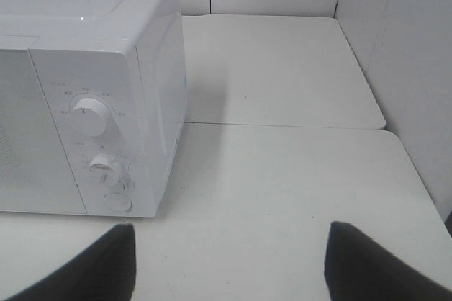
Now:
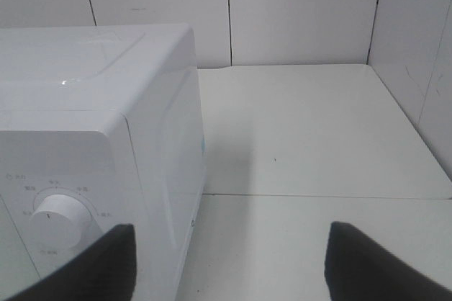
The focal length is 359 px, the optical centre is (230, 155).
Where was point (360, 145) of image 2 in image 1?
[318, 87]
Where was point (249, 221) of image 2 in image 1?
[222, 143]
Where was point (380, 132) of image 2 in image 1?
[335, 77]
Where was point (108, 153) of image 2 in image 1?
[125, 69]
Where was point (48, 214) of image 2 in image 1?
[83, 109]
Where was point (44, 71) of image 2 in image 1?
[66, 9]
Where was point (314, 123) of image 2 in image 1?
[281, 68]
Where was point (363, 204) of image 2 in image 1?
[312, 133]
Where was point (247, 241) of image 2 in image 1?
[220, 157]
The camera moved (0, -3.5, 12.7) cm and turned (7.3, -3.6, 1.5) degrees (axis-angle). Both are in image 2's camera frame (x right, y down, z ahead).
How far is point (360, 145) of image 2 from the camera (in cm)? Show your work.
In image 1: (318, 87)
Lens distortion: small
Corrected for the turn = (318, 87) rotated by (-7.3, 3.6, -1.5) degrees = (339, 130)
Shift in x = 339 - 360 = -21 px
Pixels from centre = 339 - 230 = 109 px
Depth = (focal length × move right - pixels from centre × move ahead) / shift = (359 × 0 - 109 × 12.7) / (-21) = (0 - 1384.3) / (-21) = -1384.3 / (-21) = 65.9 cm
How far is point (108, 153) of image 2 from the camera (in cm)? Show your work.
In image 1: (125, 69)
Lens distortion: small
Corrected for the turn = (125, 69) rotated by (-7.3, 3.6, -1.5) degrees = (150, 120)
Shift in x = 150 - 108 = 42 px
Pixels from centre = 150 - 230 = -80 px
Depth = (focal length × move right - pixels from centre × move ahead) / shift = (359 × 0 - (-80) × 12.7) / 42 = (0 - (-1016)) / 42 = 1016 / 42 = 24.2 cm
